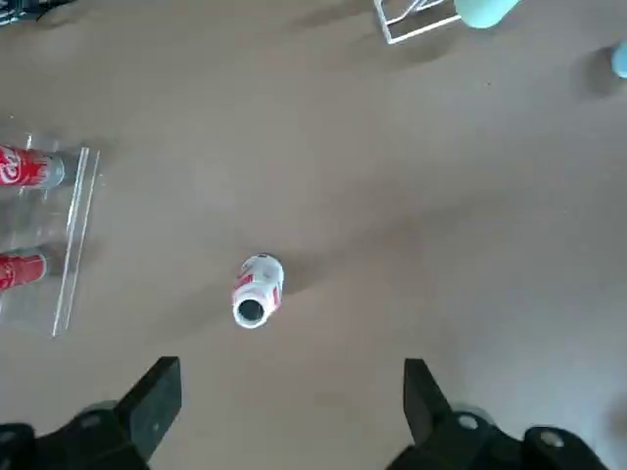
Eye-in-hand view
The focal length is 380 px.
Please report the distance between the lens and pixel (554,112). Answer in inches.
23.8 inches.
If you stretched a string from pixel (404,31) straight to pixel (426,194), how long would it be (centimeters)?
24.9 centimeters.
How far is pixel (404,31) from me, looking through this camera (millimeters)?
572 millimeters.
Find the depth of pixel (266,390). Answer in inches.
24.8 inches.
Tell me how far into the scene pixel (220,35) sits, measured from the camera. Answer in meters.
0.558 meters.
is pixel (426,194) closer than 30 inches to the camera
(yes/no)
Yes.
